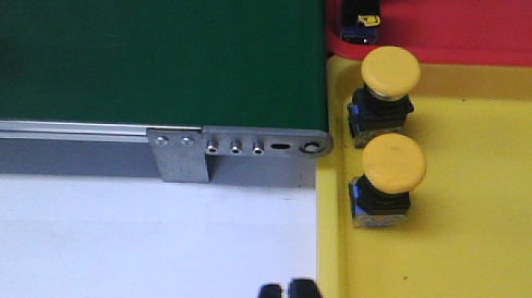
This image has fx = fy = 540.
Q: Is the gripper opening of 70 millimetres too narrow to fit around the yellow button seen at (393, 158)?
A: no
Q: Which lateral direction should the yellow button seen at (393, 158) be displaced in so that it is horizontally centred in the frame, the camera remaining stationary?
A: left
